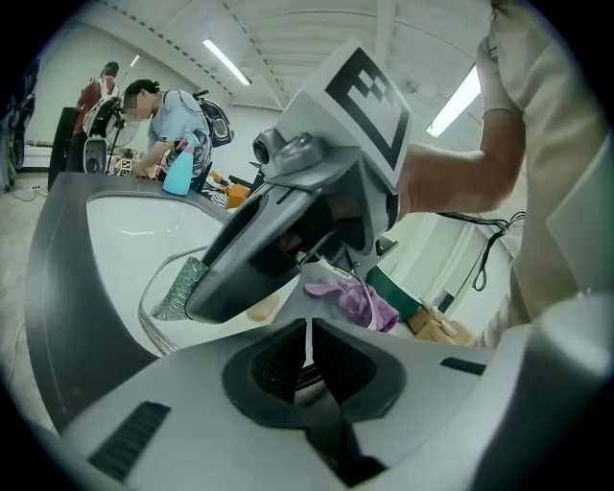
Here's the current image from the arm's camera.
Which is nearer to us in this shot, point (258, 121) or point (363, 315)?
=> Point (363, 315) is in front.
How far from the camera would you say point (387, 192) is?
=> 3 in or so.
How far is point (390, 142) from me, looking through this camera?
=> The depth is 3 in.
